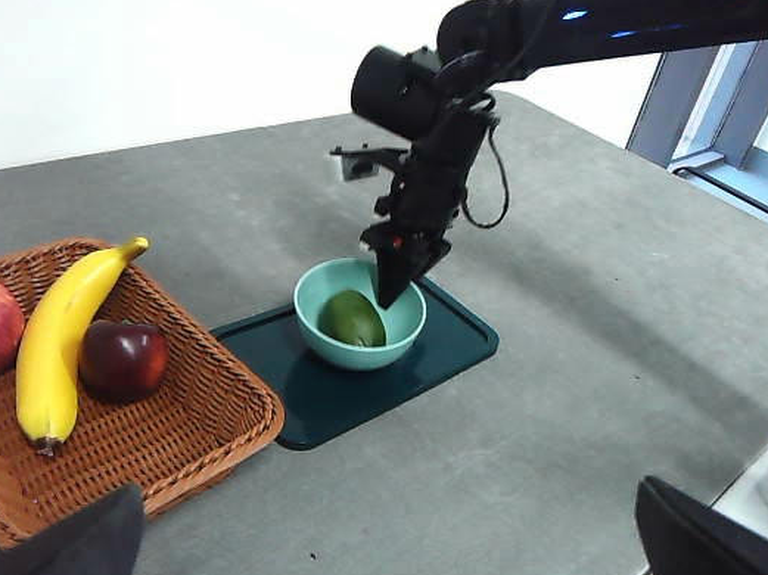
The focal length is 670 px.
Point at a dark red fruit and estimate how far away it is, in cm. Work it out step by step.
Position in the image: (124, 359)
Edges: (119, 402), (127, 325)
Apparent size = sqrt((127 - 119)^2 + (402 - 325)^2) = 77 px
True size: about 6.3 cm
Depth = focal length * true size / apparent size = 670 * 6.3 / 77 = 54.8 cm
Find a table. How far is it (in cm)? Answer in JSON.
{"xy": [500, 471], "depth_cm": 56.3}
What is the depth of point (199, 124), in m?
0.934
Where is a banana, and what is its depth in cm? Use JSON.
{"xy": [65, 338], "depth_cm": 52.4}
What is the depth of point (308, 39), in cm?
97.7
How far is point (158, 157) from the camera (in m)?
0.876
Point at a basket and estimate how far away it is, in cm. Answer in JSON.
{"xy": [192, 425], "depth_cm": 53.4}
